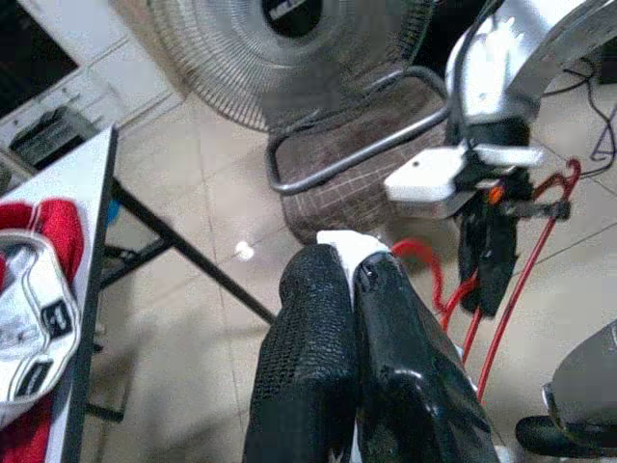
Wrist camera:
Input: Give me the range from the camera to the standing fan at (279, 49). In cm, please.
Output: 66.5cm
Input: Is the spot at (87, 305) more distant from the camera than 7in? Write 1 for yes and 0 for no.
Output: 1
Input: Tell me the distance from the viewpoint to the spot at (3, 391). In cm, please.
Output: 32.1cm
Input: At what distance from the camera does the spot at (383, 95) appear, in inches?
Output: 33.8in
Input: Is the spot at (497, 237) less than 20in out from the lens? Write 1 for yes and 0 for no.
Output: 1
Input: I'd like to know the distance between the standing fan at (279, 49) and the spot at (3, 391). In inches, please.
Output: 23.5in
